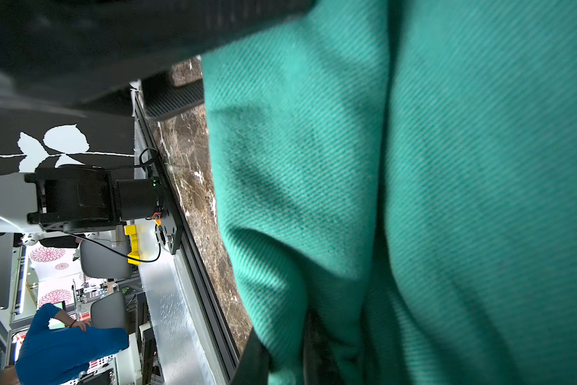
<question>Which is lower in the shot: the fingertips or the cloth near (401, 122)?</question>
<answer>In the shot, the fingertips appear lower than the cloth near (401, 122).</answer>
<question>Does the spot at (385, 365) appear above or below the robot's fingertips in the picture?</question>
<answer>The spot at (385, 365) appears below the robot's fingertips in the picture.</answer>
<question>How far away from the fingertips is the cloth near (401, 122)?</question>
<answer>Around 3.3 inches, I'd say.</answer>
